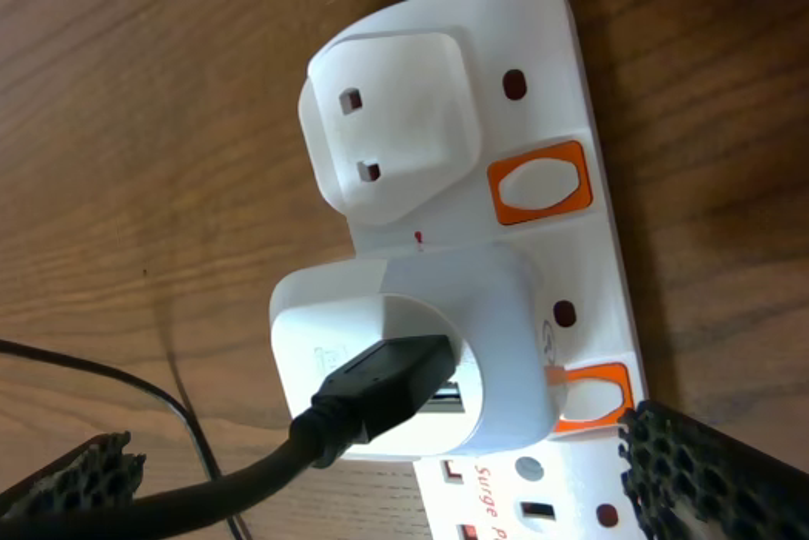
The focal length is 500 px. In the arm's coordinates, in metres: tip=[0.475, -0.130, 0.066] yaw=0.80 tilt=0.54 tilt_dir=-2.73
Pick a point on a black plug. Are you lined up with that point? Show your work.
Black plug: at (378, 391)
Where the gripper would land: (393, 421)
Gap right in the picture ≈ 0.010 m, ignoring height (the point only appears left of the landing spot because of the viewpoint)
Gap up in the picture ≈ 0.021 m
Picture right, in the arm's axes = (cos(yaw), sin(yaw)) = (cos(0.80), sin(0.80)) = (0.697, 0.717)
Picture up, in the arm's axes = (-sin(yaw), cos(yaw)) = (-0.717, 0.697)
Move = gap right × picture right + gap up × picture up = 0.010 × (0.697, 0.717) + 0.021 × (-0.717, 0.697) = (-0.008, 0.022) m
Goal = tip + move = (0.475, -0.130) + (-0.008, 0.022) = (0.467, -0.108) m
Length of the move = √((-0.008)² + 0.022²) = 0.023 m
Lined up (within 0.02 m)? 0.023 ≥ 0.02, so no
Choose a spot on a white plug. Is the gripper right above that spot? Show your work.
White plug: at (387, 105)
Where the gripper would land: (393, 421)
Gap right in the picture ≈ -0.016 m
Gap up in the picture ≈ 0.068 m
Picture right, in the arm's axes = (cos(yaw), sin(yaw)) = (cos(0.80), sin(0.80)) = (0.697, 0.717)
Picture up, in the arm's axes = (-sin(yaw), cos(yaw)) = (-0.717, 0.697)
Move = gap right × picture right + gap up × picture up = -0.016 × (0.697, 0.717) + 0.068 × (-0.717, 0.697) = (-0.060, 0.036) m
Goal = tip + move = (0.475, -0.130) + (-0.060, 0.036) = (0.415, -0.094) m
Length of the move = √((-0.060)² + 0.036²) = 0.070 m
Lined up (within 0.02 m)? 0.070 ≥ 0.02, so no
